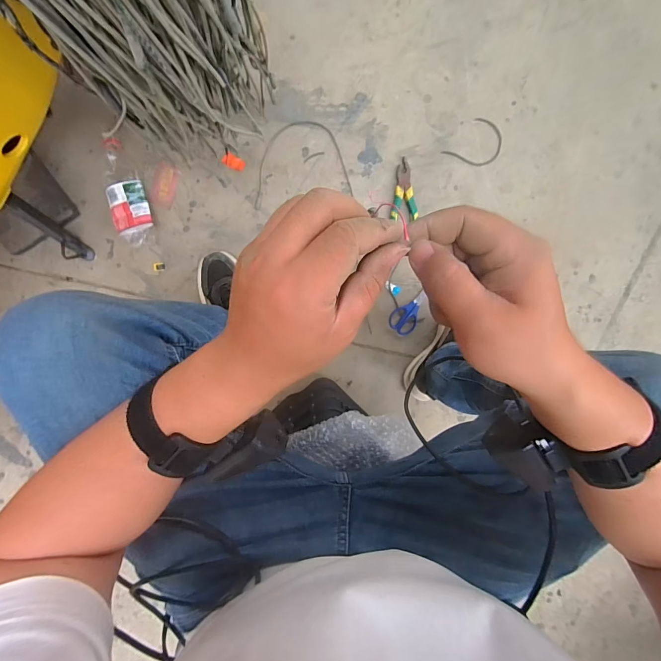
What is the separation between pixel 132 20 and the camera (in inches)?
10.53

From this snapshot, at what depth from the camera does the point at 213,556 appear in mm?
322

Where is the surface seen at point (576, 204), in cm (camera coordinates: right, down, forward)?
(55.8, -28.6, 77.8)

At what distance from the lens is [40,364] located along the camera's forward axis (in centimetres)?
26.0

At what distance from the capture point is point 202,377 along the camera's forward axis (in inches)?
8.23

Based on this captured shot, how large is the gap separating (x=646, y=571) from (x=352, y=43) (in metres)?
0.917

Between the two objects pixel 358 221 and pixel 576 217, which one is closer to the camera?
pixel 358 221

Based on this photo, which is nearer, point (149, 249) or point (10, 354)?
point (10, 354)

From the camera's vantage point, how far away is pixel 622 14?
2.396ft

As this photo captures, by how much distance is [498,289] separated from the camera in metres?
0.184

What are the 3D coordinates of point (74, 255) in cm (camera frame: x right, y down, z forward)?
(-53.3, -15.7, 71.2)

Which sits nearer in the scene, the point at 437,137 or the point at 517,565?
the point at 517,565

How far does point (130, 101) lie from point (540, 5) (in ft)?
2.896

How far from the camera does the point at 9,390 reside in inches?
10.32

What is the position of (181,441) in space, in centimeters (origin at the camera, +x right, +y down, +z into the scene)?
(-9.3, 7.0, 21.5)

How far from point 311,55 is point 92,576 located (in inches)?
34.76

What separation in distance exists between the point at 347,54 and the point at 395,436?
76.1 centimetres

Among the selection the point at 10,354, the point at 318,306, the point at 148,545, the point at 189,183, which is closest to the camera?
the point at 318,306

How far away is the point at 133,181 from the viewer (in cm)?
68.2

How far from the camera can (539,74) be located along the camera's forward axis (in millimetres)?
743

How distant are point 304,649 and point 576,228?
3.007ft

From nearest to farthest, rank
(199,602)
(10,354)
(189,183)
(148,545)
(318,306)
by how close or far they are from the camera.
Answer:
(318,306) < (10,354) < (148,545) < (199,602) < (189,183)

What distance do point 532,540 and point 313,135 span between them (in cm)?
76.3
